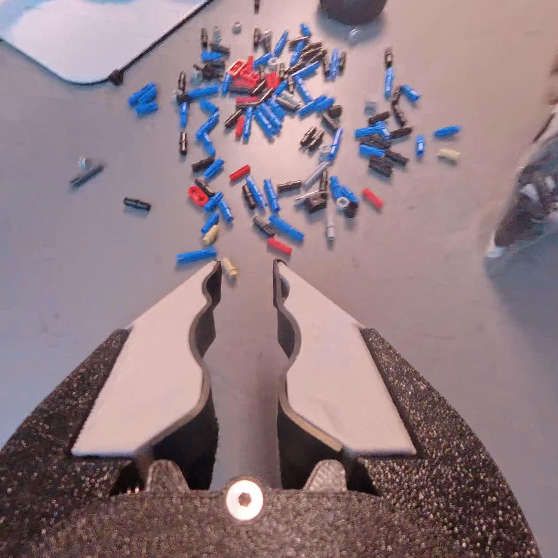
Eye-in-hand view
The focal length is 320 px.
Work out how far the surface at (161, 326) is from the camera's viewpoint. Roughly 9.3 cm from the viewpoint.
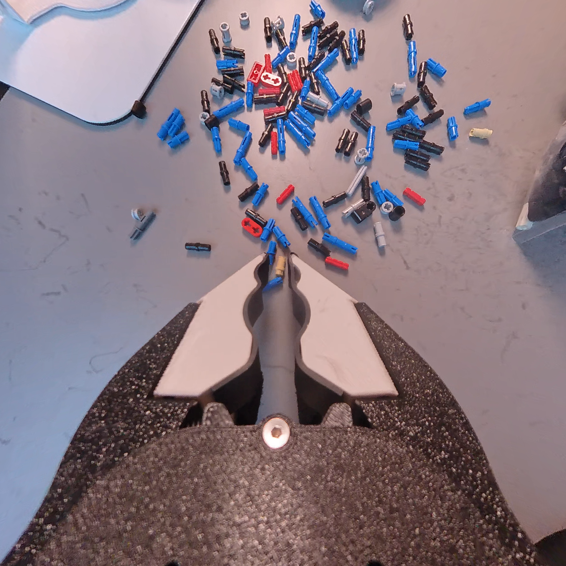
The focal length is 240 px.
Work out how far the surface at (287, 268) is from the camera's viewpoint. Roughly 15.9 cm from the viewpoint.
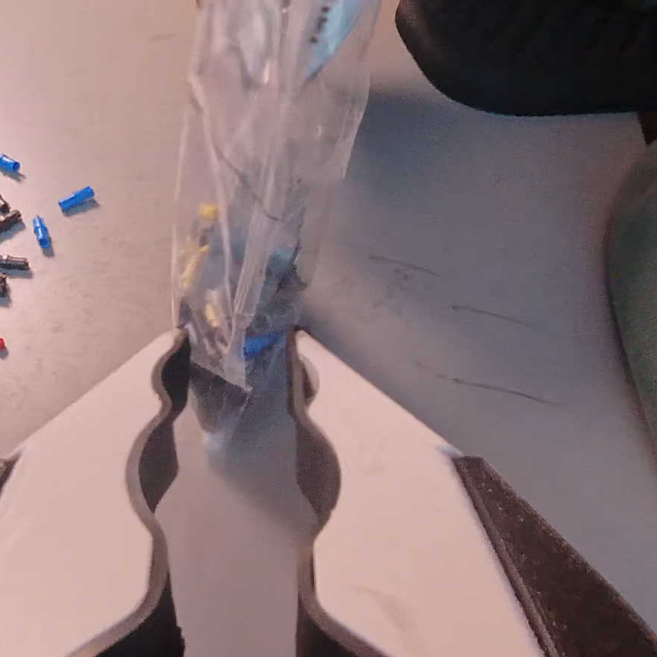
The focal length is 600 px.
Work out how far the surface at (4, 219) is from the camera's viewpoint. Roughly 23.9 cm from the viewpoint.
